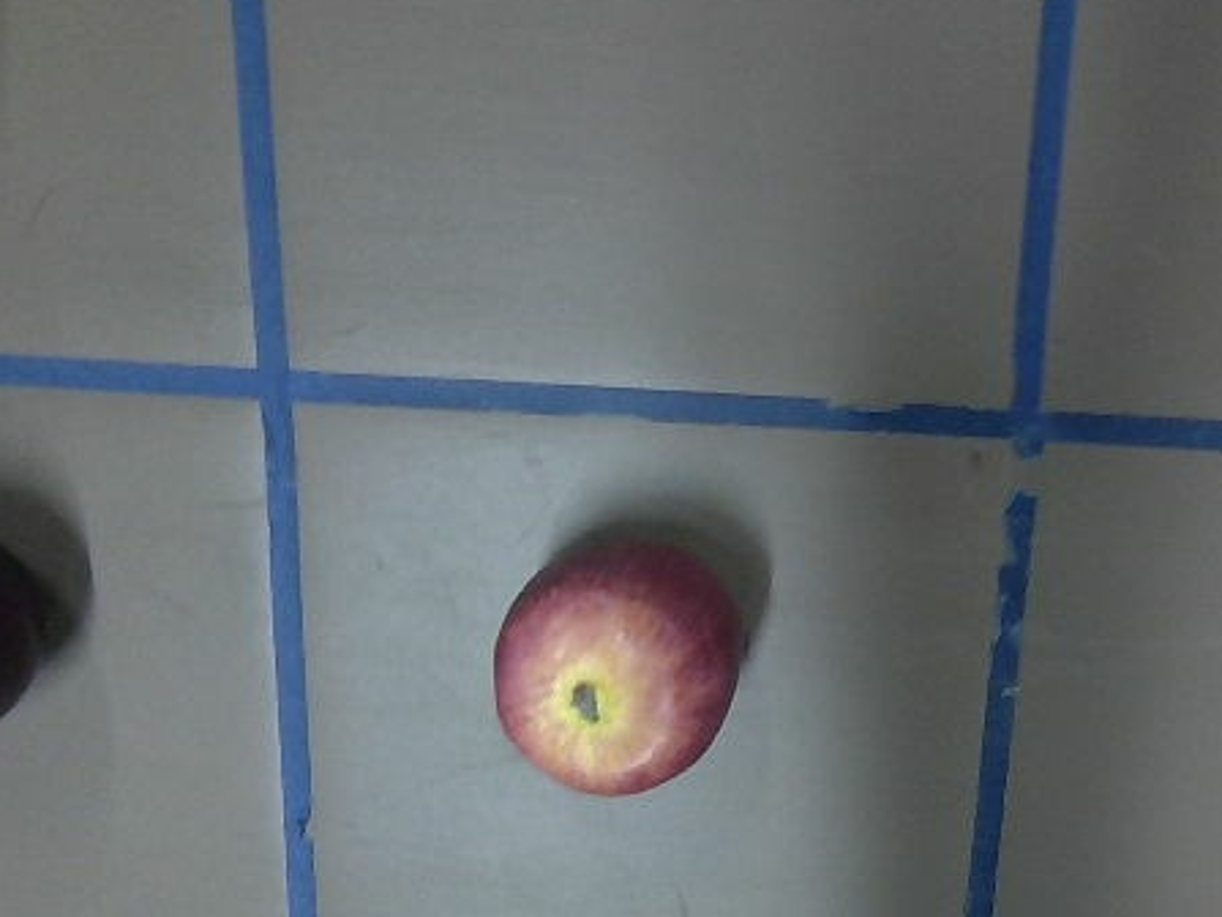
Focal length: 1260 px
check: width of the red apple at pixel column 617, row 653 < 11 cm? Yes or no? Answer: Yes.
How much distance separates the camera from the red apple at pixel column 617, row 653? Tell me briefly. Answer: The depth is 36.2 cm.
